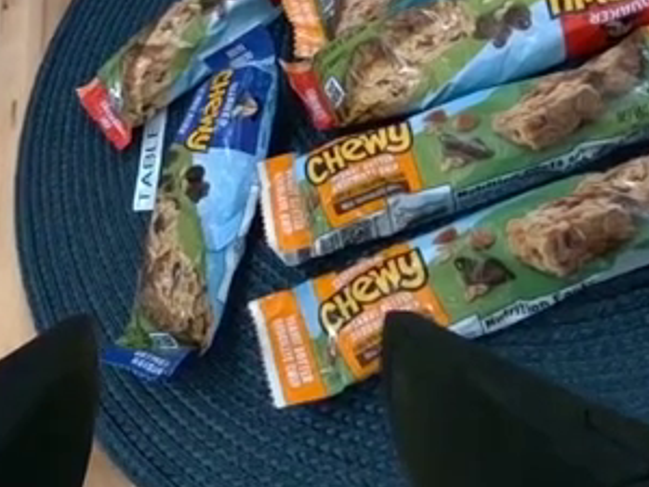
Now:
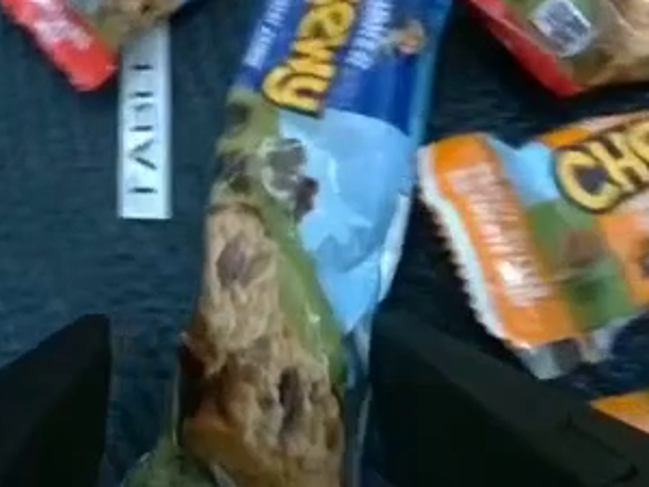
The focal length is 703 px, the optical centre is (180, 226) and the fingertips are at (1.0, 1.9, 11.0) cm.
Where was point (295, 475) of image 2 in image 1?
[175, 305]
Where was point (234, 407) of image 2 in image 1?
[155, 282]
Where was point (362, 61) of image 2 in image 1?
[223, 123]
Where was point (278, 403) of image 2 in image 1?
[170, 277]
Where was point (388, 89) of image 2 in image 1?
[239, 135]
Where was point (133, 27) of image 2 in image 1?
[141, 116]
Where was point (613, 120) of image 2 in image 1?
[341, 139]
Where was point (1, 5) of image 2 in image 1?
[87, 112]
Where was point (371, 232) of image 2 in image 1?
[234, 204]
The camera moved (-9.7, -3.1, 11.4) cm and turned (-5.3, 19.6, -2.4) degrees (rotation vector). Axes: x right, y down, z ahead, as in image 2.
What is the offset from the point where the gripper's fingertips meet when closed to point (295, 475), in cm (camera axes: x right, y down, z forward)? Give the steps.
Match in image 1: (175, 305)
Lens distortion: small
Corrected for the turn = (175, 305) rotated by (5.3, -19.6, 2.4) degrees = (-77, 236)
Parallax in x = -77 - 295 = -372 px
Pixels from centre = -77 - 180 = -257 px
Depth = (focal length * move right - pixels from centre * move ahead) / parallax = (703 * (-9.7) - (-257) * 11.4) / (-372) = (-6819.1 - (-2929.8)) / (-372) = -3889.3 / (-372) = 10.5 cm
Right of the camera = (x - centre x) * depth / focal length = (295 - 180) * 10.5 / 703 = 1.7 cm
Down from the camera = (y - centre y) * depth / focal length = (475 - 226) * 10.5 / 703 = 3.7 cm
Offset = (right, down, depth) - fingertips = (1.7, 3.7, 10.5) - (1.0, 1.9, 11.0) = (0.7, 1.8, -0.5) cm
If I closed now, would that point be between the fingertips? maybe
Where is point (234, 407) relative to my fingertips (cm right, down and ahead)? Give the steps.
Match in image 1: (155, 282)
Lens distortion: small
Corrected for the turn = (155, 282) rotated by (5.3, -19.6, 2.4) degrees = (-100, 211)
Parallax in x = -100 - 234 = -334 px
Pixels from centre = -100 - 180 = -280 px
Depth = (focal length * move right - pixels from centre * move ahead) / parallax = (703 * (-9.7) - (-280) * 11.4) / (-334) = (-6819.1 - (-3192)) / (-334) = -3627.1 / (-334) = 10.9 cm
Right of the camera = (x - centre x) * depth / focal length = (234 - 180) * 10.9 / 703 = 0.8 cm
Down from the camera = (y - centre y) * depth / focal length = (407 - 226) * 10.9 / 703 = 2.8 cm
Offset = (right, down, depth) - fingertips = (0.8, 2.8, 10.9) - (1.0, 1.9, 11.0) = (-0.2, 0.9, -0.1) cm
If I closed now, would that point be between the fingertips? yes
